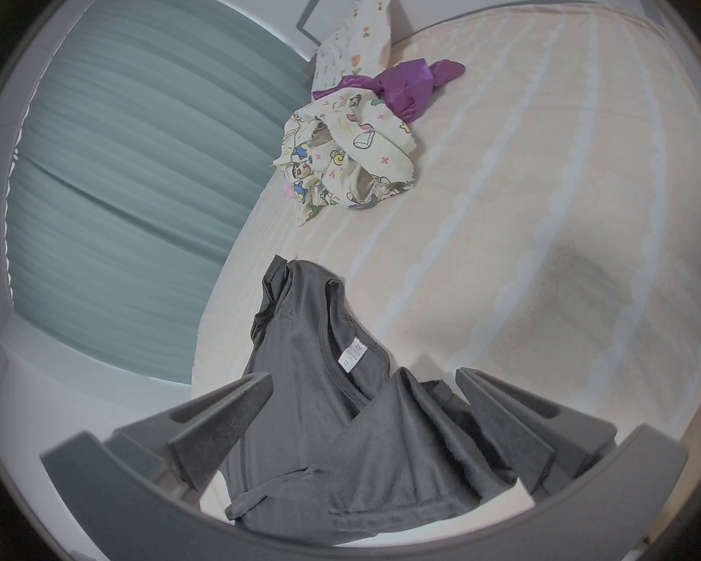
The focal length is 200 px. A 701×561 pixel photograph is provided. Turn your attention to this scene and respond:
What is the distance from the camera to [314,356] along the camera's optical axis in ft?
0.71

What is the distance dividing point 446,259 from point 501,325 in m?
0.07

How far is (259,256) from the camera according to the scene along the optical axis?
0.56 metres

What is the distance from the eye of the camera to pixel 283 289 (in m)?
0.35

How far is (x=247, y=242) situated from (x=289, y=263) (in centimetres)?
60.1

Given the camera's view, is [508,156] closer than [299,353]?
Yes

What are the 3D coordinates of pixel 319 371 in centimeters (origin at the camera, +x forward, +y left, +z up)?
(20.5, 3.4, -9.7)

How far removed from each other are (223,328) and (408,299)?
2.296 feet

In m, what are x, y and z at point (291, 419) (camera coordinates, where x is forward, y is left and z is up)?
(0.224, 0.076, -0.178)

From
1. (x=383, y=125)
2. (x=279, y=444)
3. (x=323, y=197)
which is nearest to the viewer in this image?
(x=383, y=125)

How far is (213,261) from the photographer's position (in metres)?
1.42

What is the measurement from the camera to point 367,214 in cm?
25.7

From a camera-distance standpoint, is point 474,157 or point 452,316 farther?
point 474,157

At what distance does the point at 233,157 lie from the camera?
1137mm

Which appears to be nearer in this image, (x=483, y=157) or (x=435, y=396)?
(x=435, y=396)

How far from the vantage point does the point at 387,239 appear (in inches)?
8.48

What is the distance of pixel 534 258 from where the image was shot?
106mm

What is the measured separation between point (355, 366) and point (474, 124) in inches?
11.79

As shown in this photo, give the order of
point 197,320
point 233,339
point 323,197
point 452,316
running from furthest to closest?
1. point 197,320
2. point 233,339
3. point 323,197
4. point 452,316

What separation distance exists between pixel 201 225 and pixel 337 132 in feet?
5.01

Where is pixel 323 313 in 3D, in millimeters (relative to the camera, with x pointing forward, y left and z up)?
(235, 32, -39)

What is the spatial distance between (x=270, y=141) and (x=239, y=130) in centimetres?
23.2

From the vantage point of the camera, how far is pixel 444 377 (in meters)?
0.13
